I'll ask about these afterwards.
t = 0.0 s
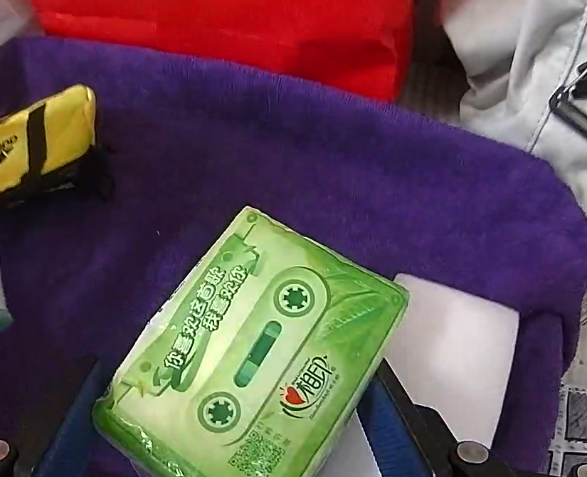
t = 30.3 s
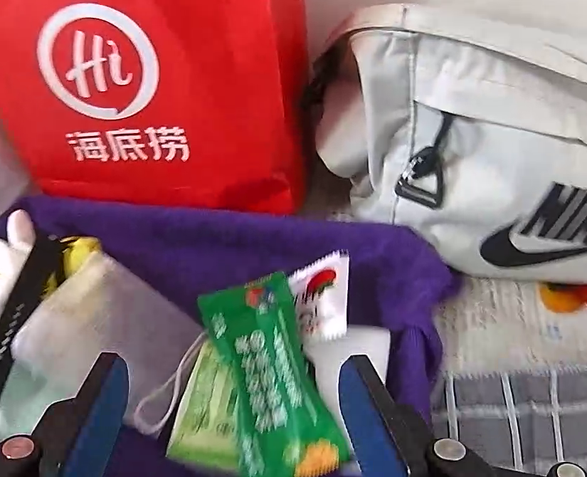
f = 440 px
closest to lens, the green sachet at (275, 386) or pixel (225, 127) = green sachet at (275, 386)
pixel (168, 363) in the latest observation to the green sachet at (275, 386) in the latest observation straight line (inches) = 3.0
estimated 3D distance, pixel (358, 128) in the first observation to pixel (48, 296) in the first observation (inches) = 6.3
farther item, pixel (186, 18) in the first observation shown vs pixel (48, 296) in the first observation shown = pixel (186, 18) in the first observation shown
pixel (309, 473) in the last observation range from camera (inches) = 7.4
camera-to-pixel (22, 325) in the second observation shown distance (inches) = 9.4
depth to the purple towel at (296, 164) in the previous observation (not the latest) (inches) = 8.2
